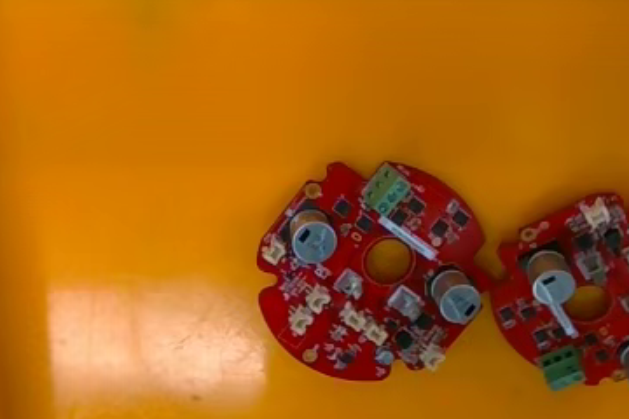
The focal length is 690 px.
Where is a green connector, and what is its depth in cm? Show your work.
Position in the image: (387, 187)
Opposite edges: (368, 207), (401, 173)
Size in pixels = √((401 - 368)² + (207 - 173)²) = 47 px
Real size ≈ 1.8 cm
Distance from the camera = focal length × real size / size in pixels = 690 × 1.8 / 47 = 26.4 cm
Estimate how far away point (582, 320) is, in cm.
28.8
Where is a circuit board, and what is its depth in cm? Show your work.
Position in the image: (324, 299)
Opposite edges: (305, 364), (439, 181)
Size in pixels = √((439 - 305)² + (364 - 181)²) = 227 px
Real size ≈ 9.2 cm
Distance from the camera = focal length × real size / size in pixels = 690 × 9.2 / 227 = 28.0 cm
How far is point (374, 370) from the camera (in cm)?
28.1
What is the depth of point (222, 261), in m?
0.277
